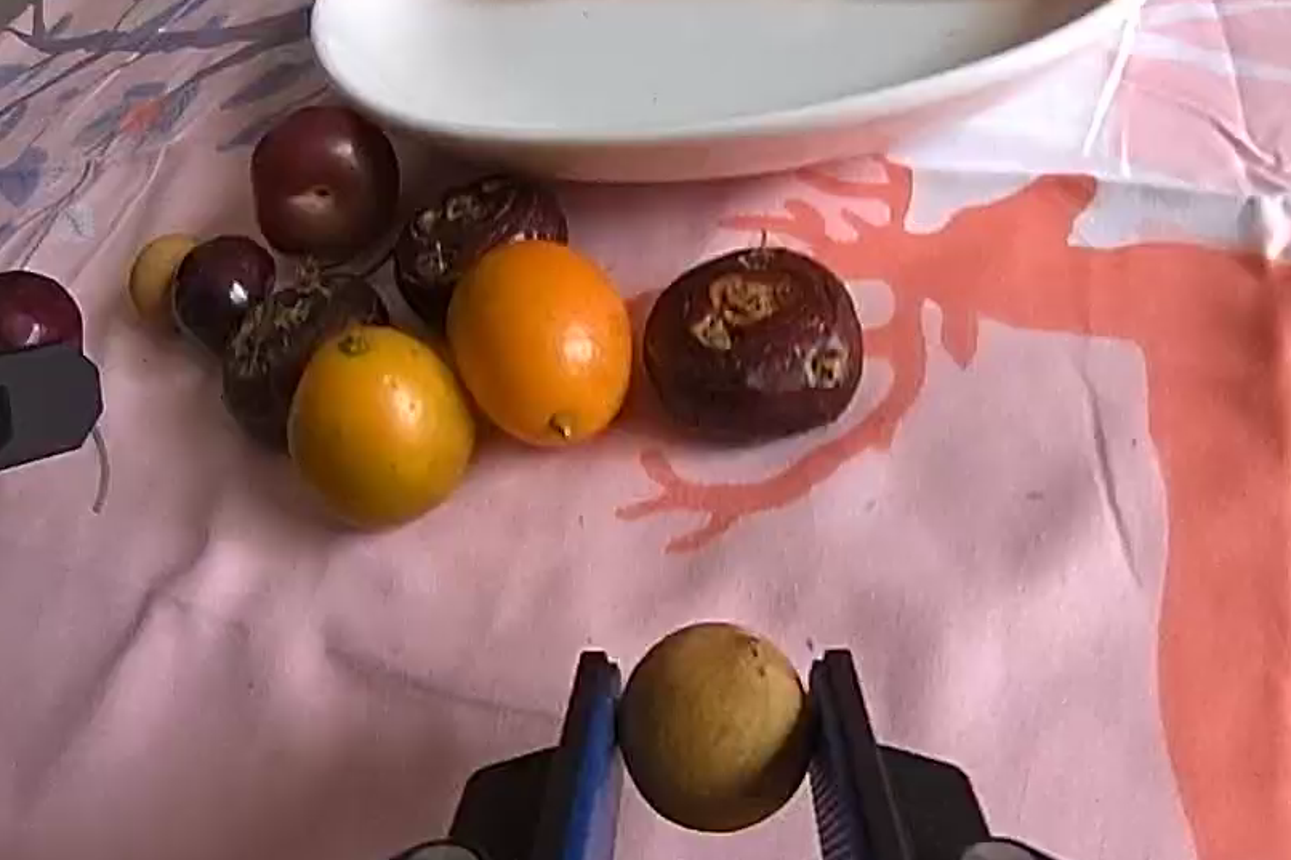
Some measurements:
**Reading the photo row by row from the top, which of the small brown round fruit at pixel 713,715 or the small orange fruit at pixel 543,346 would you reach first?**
the small orange fruit

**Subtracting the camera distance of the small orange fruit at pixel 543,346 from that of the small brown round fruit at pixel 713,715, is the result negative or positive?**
negative

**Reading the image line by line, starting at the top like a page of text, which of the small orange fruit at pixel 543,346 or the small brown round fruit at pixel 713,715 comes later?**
the small brown round fruit

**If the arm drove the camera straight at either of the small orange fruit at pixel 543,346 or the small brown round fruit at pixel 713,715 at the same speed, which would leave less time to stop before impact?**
the small brown round fruit

